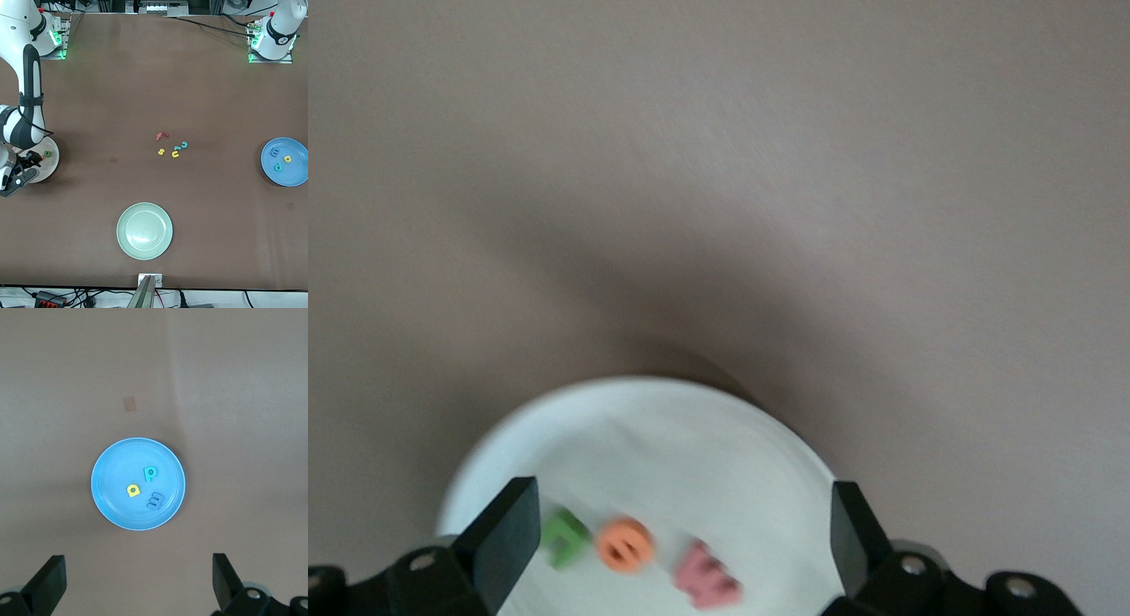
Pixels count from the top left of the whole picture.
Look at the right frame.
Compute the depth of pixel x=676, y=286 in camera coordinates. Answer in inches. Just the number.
9
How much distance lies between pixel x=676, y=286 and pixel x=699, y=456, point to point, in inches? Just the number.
3
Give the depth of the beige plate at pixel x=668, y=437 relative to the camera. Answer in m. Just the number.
0.24
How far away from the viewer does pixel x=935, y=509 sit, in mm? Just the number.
245
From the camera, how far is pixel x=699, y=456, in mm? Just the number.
240
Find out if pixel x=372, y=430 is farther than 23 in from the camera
No.
